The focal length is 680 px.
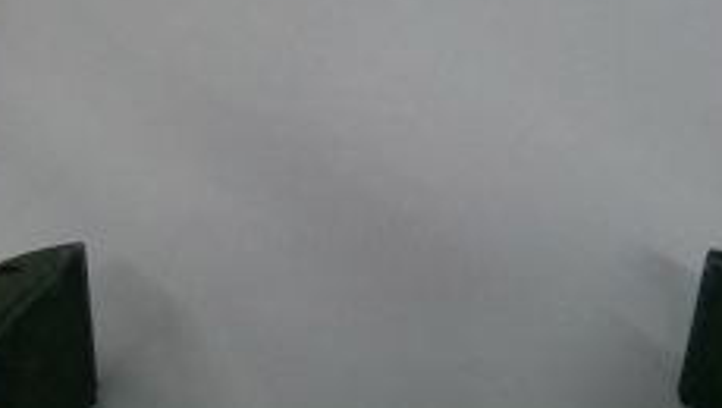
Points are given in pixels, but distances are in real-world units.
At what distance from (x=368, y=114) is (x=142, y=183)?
0.042m

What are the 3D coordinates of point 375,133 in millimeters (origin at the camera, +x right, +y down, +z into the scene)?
(2, -12, 122)

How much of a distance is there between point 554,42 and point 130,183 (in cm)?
8.3

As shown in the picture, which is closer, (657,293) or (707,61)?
(657,293)

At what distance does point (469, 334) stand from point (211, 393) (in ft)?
0.119

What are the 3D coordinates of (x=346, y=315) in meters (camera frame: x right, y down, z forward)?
(-0.002, 0.017, 0.106)

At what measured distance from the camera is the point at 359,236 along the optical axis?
4.43 inches

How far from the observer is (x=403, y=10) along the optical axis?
136 millimetres

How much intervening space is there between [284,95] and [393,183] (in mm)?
27

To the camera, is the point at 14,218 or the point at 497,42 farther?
the point at 497,42

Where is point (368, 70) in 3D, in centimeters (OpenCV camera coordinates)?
(0.1, -2.5, 12.9)

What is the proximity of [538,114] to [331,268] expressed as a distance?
0.158 ft

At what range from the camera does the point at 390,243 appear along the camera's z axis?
11.2cm

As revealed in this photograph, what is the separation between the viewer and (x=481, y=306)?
9.7 cm

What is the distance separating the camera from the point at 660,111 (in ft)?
0.416

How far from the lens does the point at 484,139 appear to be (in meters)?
0.123

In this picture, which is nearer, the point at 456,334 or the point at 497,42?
the point at 456,334

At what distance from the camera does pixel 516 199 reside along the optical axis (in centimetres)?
11.7

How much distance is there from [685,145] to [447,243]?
0.040m

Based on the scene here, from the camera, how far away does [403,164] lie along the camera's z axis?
0.119 metres

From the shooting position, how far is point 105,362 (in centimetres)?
8.8
